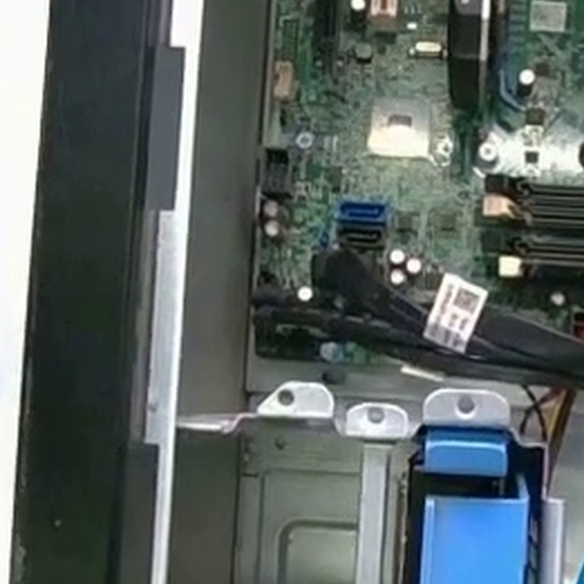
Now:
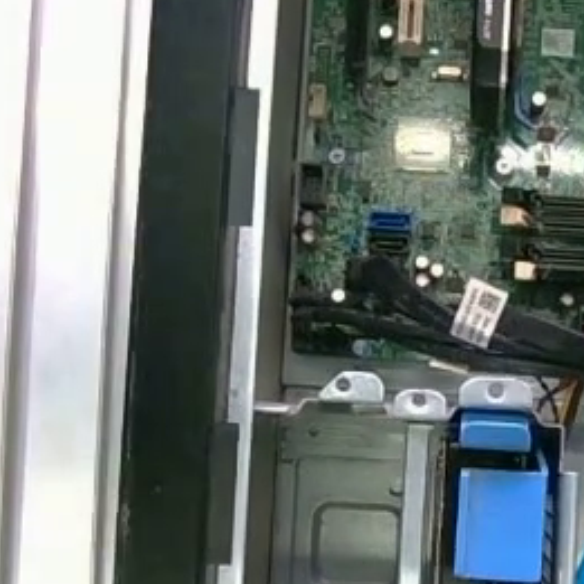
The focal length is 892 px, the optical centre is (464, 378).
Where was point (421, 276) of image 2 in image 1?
[397, 272]
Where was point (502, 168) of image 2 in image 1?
[486, 154]
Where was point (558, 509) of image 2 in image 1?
[541, 538]
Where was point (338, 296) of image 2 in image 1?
[305, 294]
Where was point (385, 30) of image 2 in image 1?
[358, 1]
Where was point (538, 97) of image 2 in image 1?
[526, 75]
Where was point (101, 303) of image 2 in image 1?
hidden
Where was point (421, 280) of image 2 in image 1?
[397, 277]
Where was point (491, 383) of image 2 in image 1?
[460, 397]
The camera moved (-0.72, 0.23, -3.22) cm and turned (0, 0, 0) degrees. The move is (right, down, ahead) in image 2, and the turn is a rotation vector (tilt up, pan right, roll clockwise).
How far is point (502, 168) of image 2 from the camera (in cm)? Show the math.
In image 1: (486, 154)
Lens distortion: small
Corrected for the turn = (486, 154) rotated by (0, 0, 0) degrees = (486, 154)
Parallax in x = 486 - 502 = -16 px
Pixels from centre = 486 - 464 = 22 px
Depth = (focal length * move right - pixels from centre * move ahead) / parallax = (892 * (-0.72) - 22 * (-3.22)) / (-16) = (-642.24 - (-70.84)) / (-16) = -571.4 / (-16) = 35.7 cm
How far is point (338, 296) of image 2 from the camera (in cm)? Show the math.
In image 1: (305, 294)
Lens distortion: small
Corrected for the turn = (305, 294) rotated by (0, 0, 0) degrees = (305, 294)
Parallax in x = 305 - 338 = -33 px
Pixels from centre = 305 - 464 = -159 px
Depth = (focal length * move right - pixels from centre * move ahead) / parallax = (892 * (-0.72) - (-159) * (-3.22)) / (-33) = (-642.24 - 511.98) / (-33) = -1154.22 / (-33) = 35.0 cm
